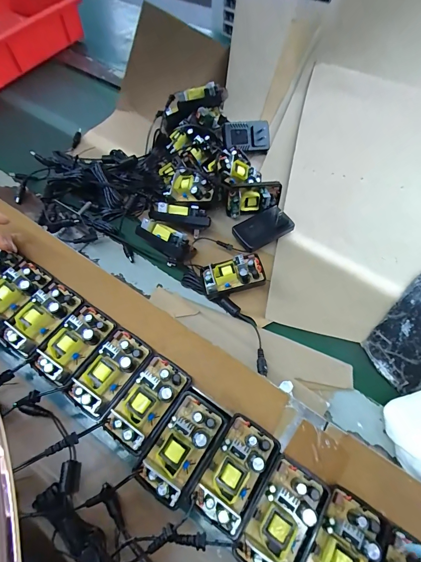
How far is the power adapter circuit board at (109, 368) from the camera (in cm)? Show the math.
Edge pixels: (135, 336), (79, 407)
Physical size ≈ 8.7 cm
Apparent size = √((135 - 79)² + (407 - 336)²) = 90 px
Focal length ≈ 300 px
Depth = focal length × physical size / apparent size = 300 × 8.7 / 90 = 29.0 cm
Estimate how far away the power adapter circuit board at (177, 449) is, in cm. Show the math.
Edge pixels: (212, 403), (152, 494)
Physical size ≈ 9.4 cm
Apparent size = √((212 - 152)² + (494 - 403)²) = 109 px
Depth = focal length × physical size / apparent size = 300 × 9.4 / 109 = 25.9 cm
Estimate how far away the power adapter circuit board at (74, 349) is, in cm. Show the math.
Edge pixels: (100, 311), (44, 376)
Physical size ≈ 8.6 cm
Apparent size = √((100 - 44)² + (376 - 311)²) = 86 px
Depth = focal length × physical size / apparent size = 300 × 8.6 / 86 = 30.0 cm
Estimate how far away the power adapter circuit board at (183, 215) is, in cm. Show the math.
Edge pixels: (148, 214), (210, 219)
Physical size ≈ 8.8 cm
Apparent size = √((210 - 148)² + (219 - 214)²) = 62 px
Depth = focal length × physical size / apparent size = 300 × 8.8 / 62 = 42.6 cm
